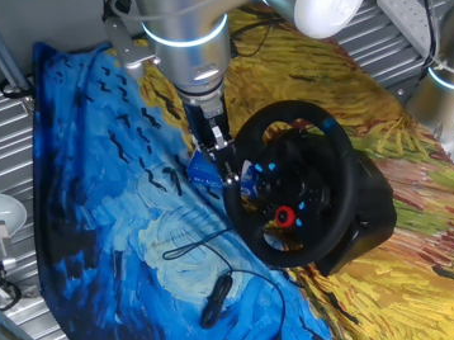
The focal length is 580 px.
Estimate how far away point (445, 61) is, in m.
1.036
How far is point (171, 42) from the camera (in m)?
0.670
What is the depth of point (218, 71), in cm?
73.6
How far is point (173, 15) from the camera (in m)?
0.633
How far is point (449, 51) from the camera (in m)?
1.014
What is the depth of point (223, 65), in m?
0.738
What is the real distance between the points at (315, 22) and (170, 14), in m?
0.157
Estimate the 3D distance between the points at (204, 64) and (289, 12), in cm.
13.7
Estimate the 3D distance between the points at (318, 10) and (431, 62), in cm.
51.8
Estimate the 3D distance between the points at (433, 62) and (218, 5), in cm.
52.7
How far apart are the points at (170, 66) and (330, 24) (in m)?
0.206
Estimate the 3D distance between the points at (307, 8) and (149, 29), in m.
0.192
